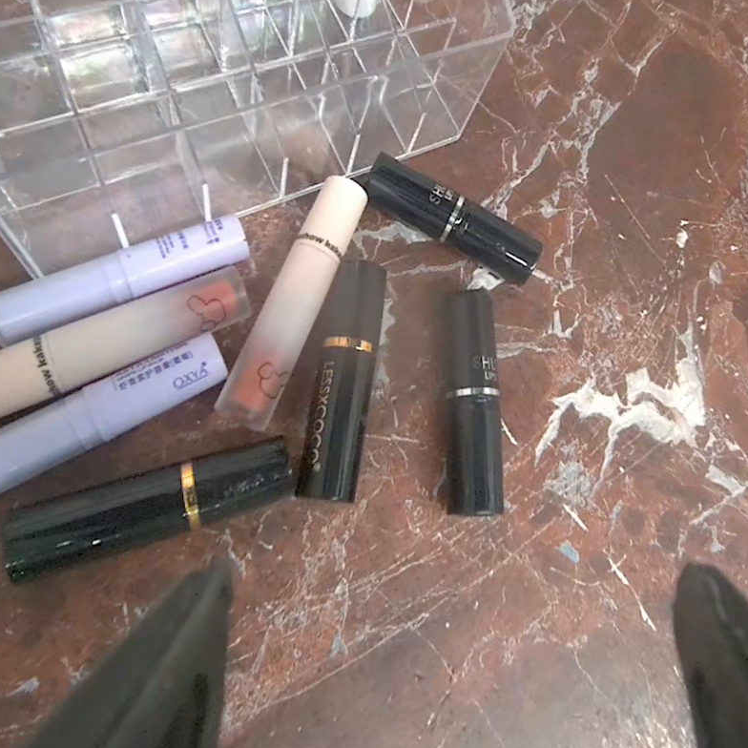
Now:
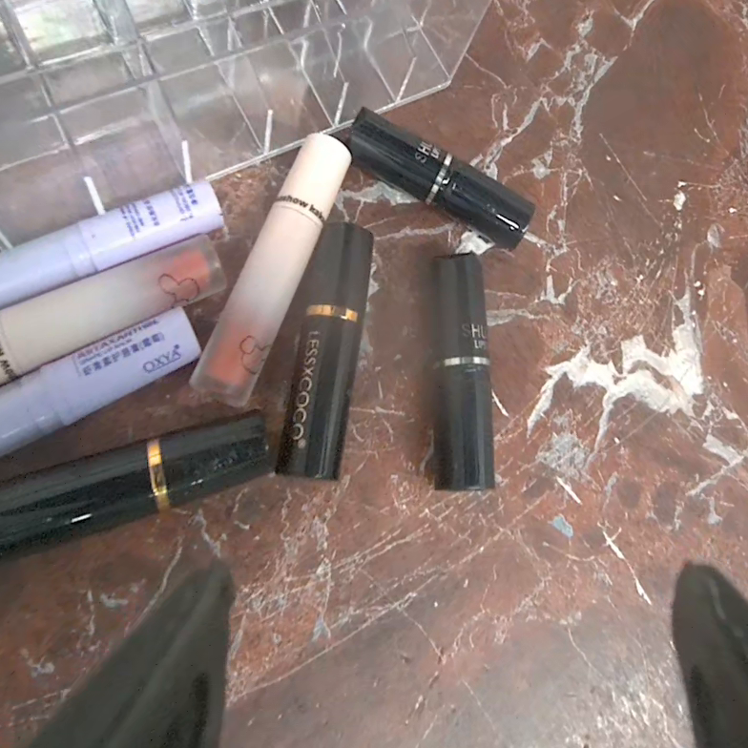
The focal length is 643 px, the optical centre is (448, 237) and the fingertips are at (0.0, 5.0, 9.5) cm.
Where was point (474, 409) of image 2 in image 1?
[485, 438]
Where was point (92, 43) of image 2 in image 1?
[128, 90]
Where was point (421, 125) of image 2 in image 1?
[435, 168]
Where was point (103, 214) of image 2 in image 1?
[131, 247]
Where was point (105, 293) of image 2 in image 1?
[141, 318]
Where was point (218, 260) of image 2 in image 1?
[245, 291]
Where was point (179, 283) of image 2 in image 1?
[209, 306]
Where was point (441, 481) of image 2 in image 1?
[453, 506]
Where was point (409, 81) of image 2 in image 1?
[420, 133]
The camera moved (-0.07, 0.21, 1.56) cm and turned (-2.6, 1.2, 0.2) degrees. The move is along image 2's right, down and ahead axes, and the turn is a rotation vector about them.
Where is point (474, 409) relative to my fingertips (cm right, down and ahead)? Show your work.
In image 1: (485, 438)
Lens distortion: small
Corrected for the turn = (485, 438) rotated by (2.6, -1.2, -0.2) degrees = (472, 406)
Disparity in y = 406 - 409 = -3 px, too small to triangulate
Depth: about 21.4 cm
Right of the camera: about 0.9 cm
Down from the camera: about 5.4 cm
From the fingertips = (right, down, depth) - fingertips = (0.9, 5.4, 21.4) - (0.0, 5.0, 9.5) = (0.9, 0.4, 11.9) cm
Between the fingers? no
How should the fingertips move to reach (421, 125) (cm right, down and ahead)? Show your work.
In image 1: (435, 168)
Lens distortion: small, but non-square pixels can throw off triangulation
Depth: about 27.0 cm
Right of the camera: about -1.1 cm
Down from the camera: about -4.4 cm
From the fingertips = (right, down, depth) - fingertips = (-1.1, -4.4, 27.0) - (0.0, 5.0, 9.5) = (-1.1, -9.4, 17.5) cm
Between the fingers? no
